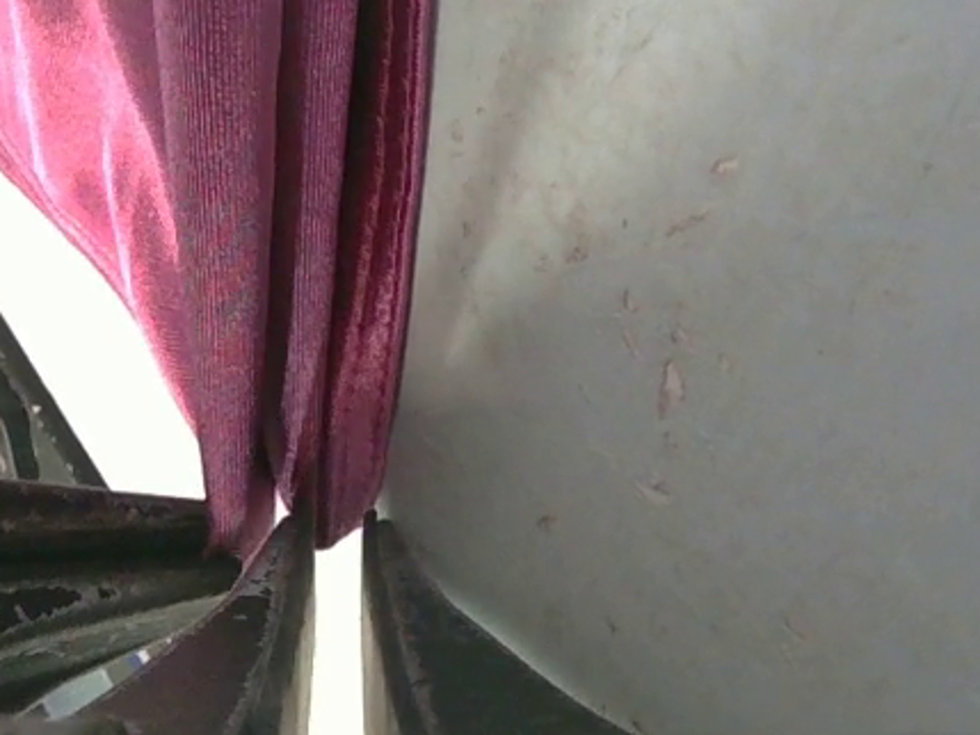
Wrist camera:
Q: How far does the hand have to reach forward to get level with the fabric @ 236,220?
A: 0.8 centimetres
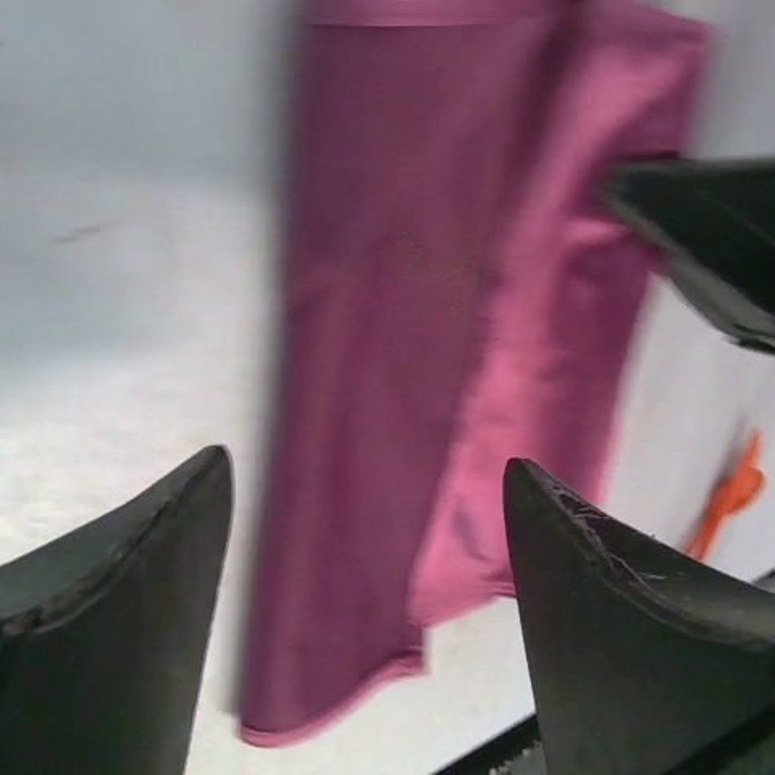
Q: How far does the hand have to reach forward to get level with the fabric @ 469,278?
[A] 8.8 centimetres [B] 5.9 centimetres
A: [A] 8.8 centimetres
